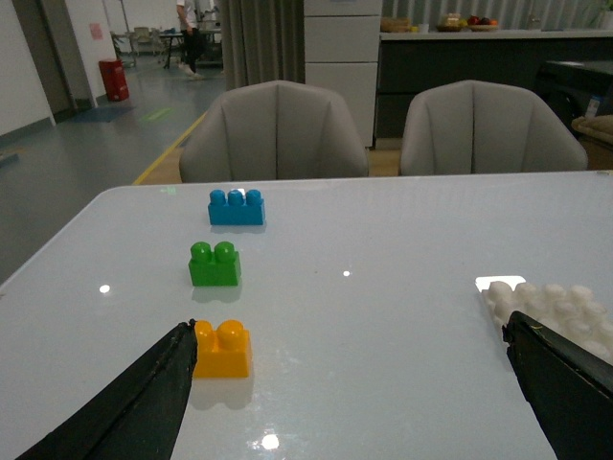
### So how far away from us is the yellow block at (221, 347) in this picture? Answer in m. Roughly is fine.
about 0.38 metres

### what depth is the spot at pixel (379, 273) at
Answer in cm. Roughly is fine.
about 56 centimetres

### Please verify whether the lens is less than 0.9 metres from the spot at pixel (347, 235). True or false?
true

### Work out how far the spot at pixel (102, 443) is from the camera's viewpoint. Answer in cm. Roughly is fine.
about 6 centimetres

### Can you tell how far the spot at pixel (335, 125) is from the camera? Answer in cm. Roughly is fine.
about 97 centimetres

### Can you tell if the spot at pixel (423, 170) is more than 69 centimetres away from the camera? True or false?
true

